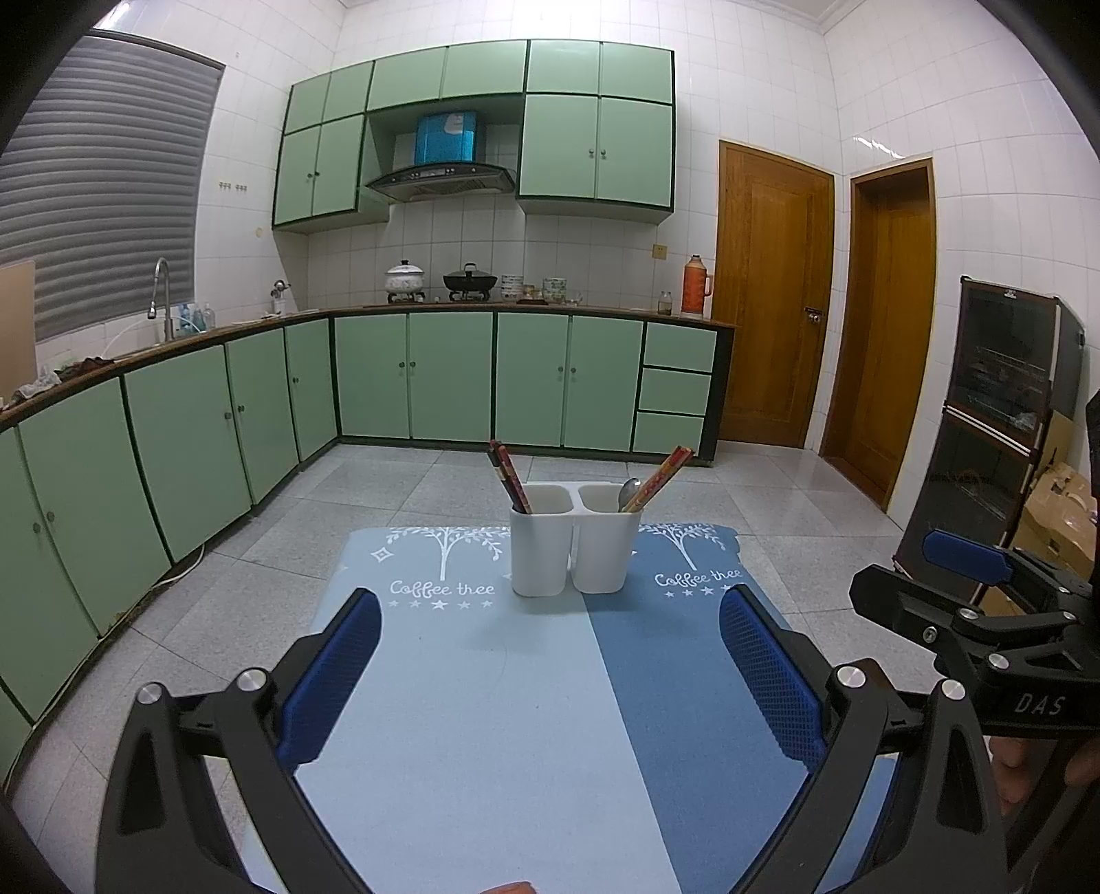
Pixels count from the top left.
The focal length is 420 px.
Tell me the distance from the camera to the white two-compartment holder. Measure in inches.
Approximately 18.2 inches
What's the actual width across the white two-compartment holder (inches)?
Approximately 5.6 inches
